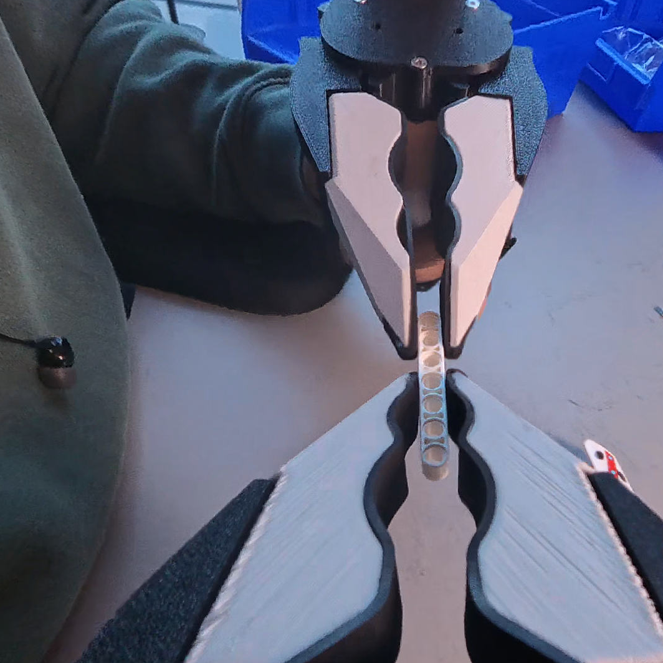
How far off is the point at (618,31) from whoever took this picture? Report lengths in centimeters. Roughly is fine. Format: JSON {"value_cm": 64}
How far does the camera sit from the point at (449,232)? Report lengths in centimeters. Roughly is fine. Format: JSON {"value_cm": 17}
quick q: the point at (192,182) under 70 cm from the cam? Format: JSON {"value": true}
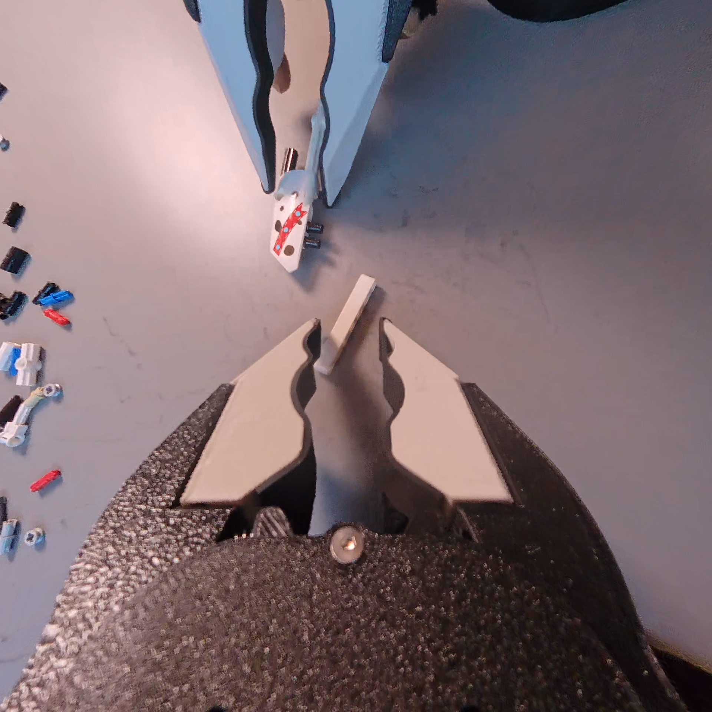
How far off is the point at (91,384) from whoever took this picture? Report lengths in centimeters. Roughly is fine. Format: JSON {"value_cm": 17}
How far does the camera sit from the point at (122,17)? Report lengths in centimeters. Roughly is fine. Format: JSON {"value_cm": 21}
quick q: the point at (644,500) under 20 cm from the cam? Format: JSON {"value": true}
